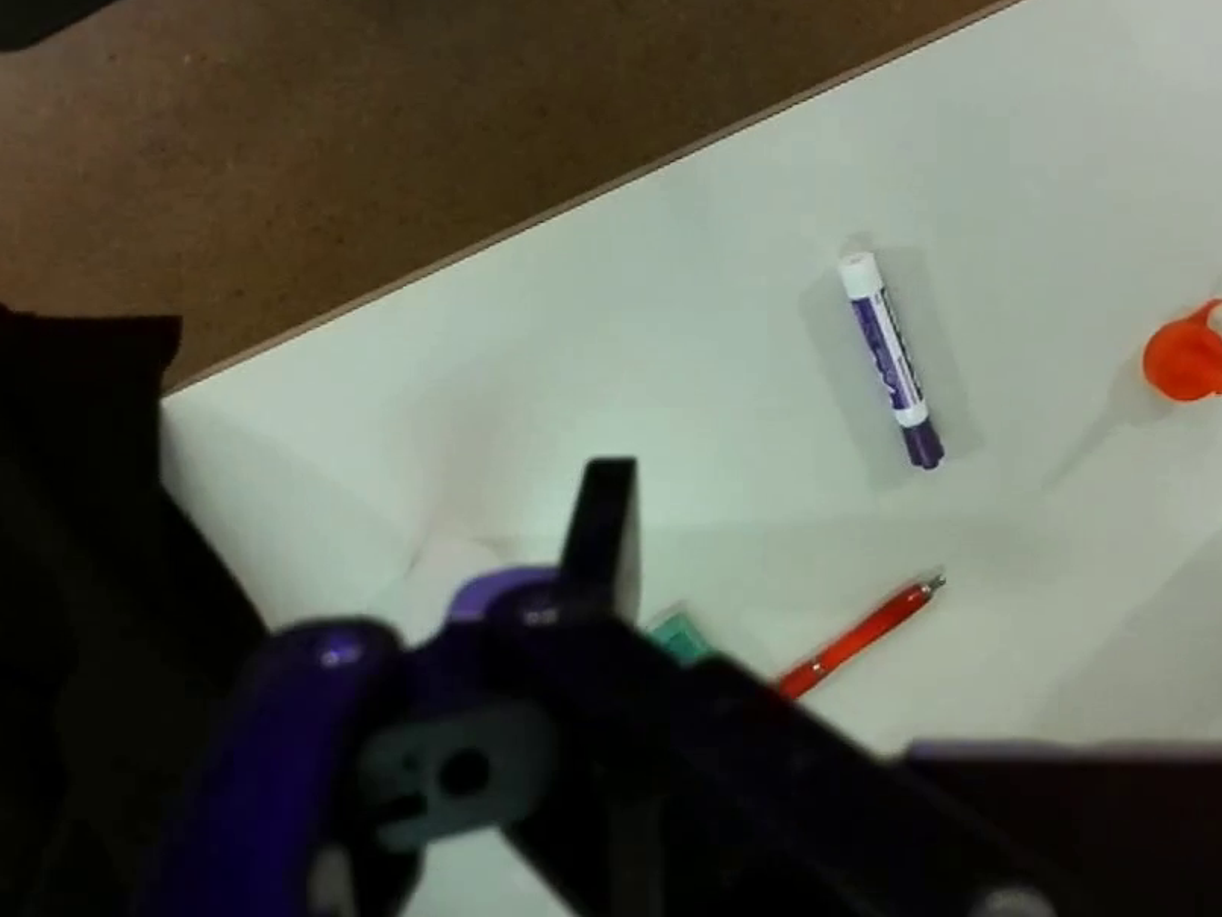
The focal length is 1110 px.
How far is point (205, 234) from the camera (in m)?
1.24
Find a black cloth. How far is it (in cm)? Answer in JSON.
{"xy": [8, 626], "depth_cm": 51.8}
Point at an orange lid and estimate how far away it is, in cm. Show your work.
Pixel: (1186, 353)
Edges: (1192, 312), (1192, 400)
Apparent span = 400 - 312 = 88 px
Physical span ~ 4.6 cm
Distance = focal length * physical span / apparent span = 1110 * 4.6 / 88 = 58.0 cm
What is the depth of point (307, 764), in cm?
9.2
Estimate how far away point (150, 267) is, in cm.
123.8
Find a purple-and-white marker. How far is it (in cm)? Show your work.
Pixel: (863, 282)
Edges: (852, 253), (929, 469)
Apparent span = sqrt((929 - 852)**2 + (469 - 253)**2) = 229 px
Physical span ~ 12.3 cm
Distance = focal length * physical span / apparent span = 1110 * 12.3 / 229 = 59.6 cm
